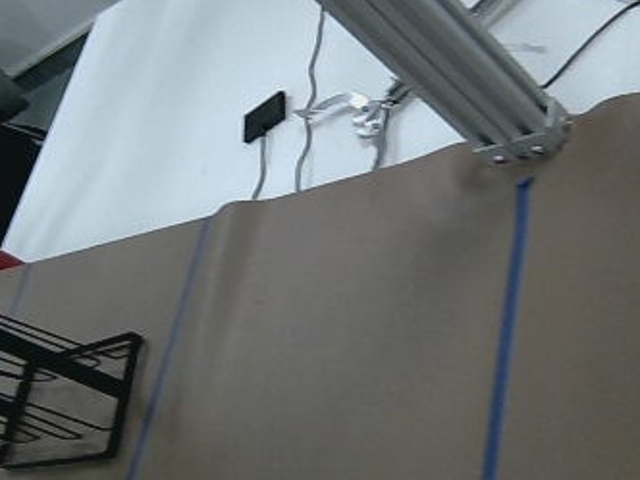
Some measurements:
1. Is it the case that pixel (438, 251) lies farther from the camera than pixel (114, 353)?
No.
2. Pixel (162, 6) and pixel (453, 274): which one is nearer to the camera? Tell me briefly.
Pretty sure it's pixel (453, 274).
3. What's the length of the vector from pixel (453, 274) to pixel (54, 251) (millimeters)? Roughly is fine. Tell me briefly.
Around 951 millimeters, point to point.
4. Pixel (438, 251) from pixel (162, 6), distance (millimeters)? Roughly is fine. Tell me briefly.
They're about 1095 millimeters apart.
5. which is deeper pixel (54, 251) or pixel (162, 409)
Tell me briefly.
I'd go with pixel (54, 251).
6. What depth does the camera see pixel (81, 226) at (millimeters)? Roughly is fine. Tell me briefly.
It's about 1419 millimeters away.
